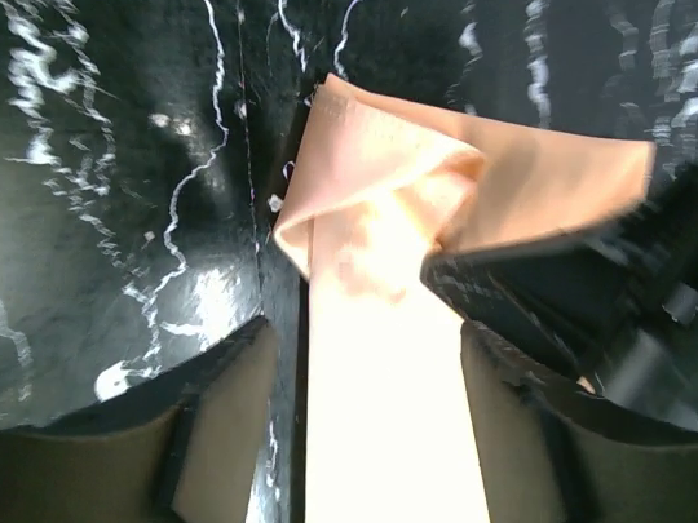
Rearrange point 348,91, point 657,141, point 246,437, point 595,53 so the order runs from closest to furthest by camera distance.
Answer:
point 246,437
point 348,91
point 595,53
point 657,141

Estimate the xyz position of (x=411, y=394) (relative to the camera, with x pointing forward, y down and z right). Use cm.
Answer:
(24.6, 6.6, 3.1)

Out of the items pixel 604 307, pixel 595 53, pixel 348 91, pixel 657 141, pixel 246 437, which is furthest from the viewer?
pixel 657 141

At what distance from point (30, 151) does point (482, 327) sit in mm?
145

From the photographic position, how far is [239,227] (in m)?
0.191

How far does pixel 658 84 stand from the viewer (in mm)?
250

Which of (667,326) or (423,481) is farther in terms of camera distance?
(423,481)

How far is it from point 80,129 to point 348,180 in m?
0.089

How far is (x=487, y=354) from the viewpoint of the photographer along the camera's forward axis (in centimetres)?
11.5

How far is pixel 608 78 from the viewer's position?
0.236 m

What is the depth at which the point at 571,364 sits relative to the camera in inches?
6.42

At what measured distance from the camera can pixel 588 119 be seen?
0.786 feet

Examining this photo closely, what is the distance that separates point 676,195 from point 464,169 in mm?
82

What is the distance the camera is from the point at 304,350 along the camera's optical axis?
0.218m

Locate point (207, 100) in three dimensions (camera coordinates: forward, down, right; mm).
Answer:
(173, -55, -48)

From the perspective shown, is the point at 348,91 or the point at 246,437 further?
the point at 348,91

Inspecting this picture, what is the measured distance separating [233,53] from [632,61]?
0.193 metres

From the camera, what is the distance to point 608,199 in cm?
24.9

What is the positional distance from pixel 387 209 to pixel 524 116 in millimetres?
80

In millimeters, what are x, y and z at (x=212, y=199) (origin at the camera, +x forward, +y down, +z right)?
(184, -22, -49)

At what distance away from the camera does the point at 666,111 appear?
259mm

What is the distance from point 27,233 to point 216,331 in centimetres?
7.2
